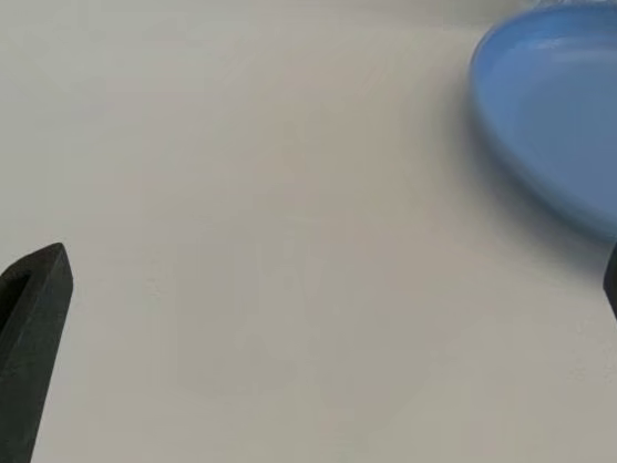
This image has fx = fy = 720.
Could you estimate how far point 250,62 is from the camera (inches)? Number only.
16.2

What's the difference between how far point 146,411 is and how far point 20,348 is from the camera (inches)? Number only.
6.2

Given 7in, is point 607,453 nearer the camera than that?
No

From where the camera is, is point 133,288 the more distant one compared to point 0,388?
Yes

